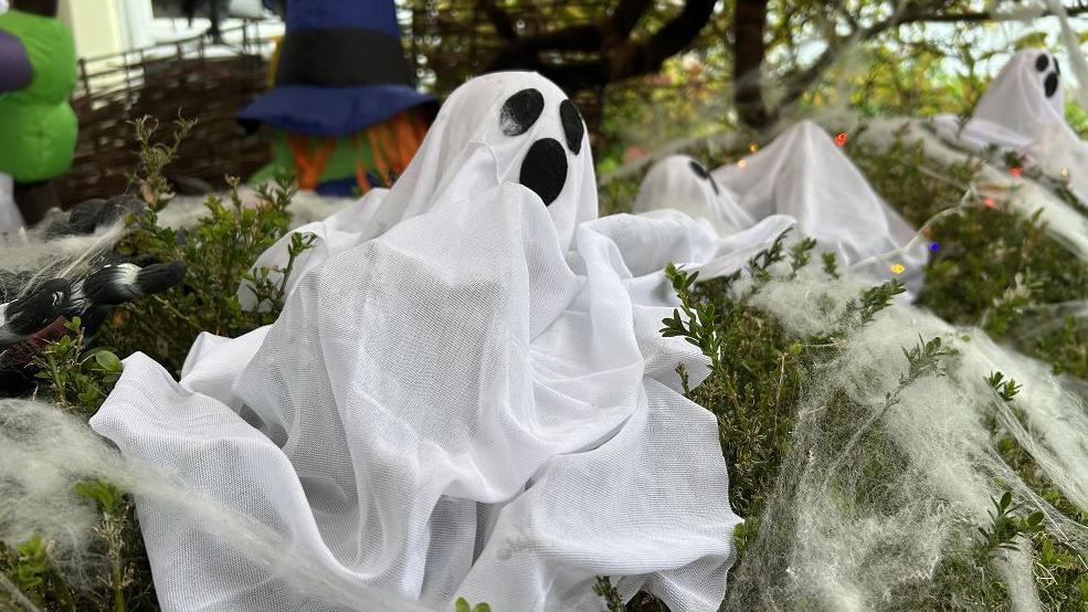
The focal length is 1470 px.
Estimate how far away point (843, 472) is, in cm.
203.1
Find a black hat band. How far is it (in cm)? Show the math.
Location: (341, 59)
Endpoints: (280, 57), (407, 62)
Apparent size = √((407 − 280)² + (62 − 57)²) = 127 px
Physical size ≈ 27.0 cm
Distance = focal length × physical size / apparent size = 1470 × 27.0 / 127 = 312.5 cm
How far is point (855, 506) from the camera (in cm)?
199.3
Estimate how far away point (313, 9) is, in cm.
310.5
